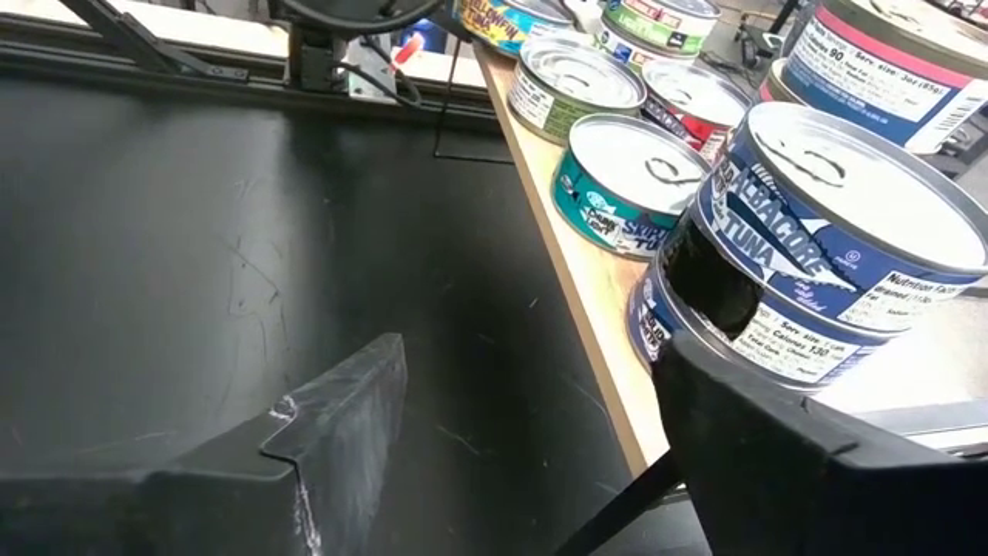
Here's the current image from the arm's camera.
### If the image centre were the origin and the x-axis pointed left, would the blue-and-white tuna tin at [800, 348]'s x value be positive or negative?
Negative.

### If you had to point to where the blue-and-red labelled tin at [886, 68] is, would you point left or right of centre?
Right.

### In photo terms, if a rope tied to the blue-and-white tuna tin at [800, 348] is pulled rightwards, does the blue-and-white tuna tin at [800, 348] move toward the centre or away from the centre?
Away from the centre.

